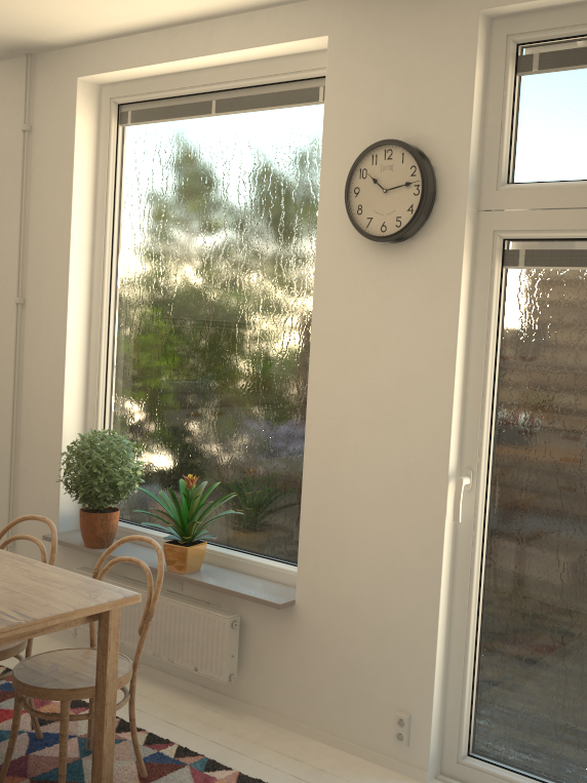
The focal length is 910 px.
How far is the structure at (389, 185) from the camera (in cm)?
332.1
